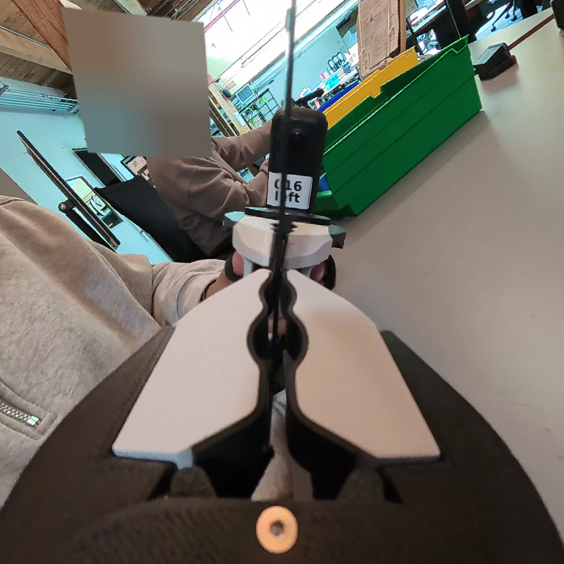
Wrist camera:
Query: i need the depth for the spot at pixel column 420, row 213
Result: 39.4 cm.
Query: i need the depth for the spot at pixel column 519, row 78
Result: 54.9 cm.
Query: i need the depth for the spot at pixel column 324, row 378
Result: 8.1 cm.
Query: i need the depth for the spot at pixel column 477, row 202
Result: 33.7 cm.
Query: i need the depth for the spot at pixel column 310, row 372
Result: 8.2 cm.
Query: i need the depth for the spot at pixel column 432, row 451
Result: 6.5 cm.
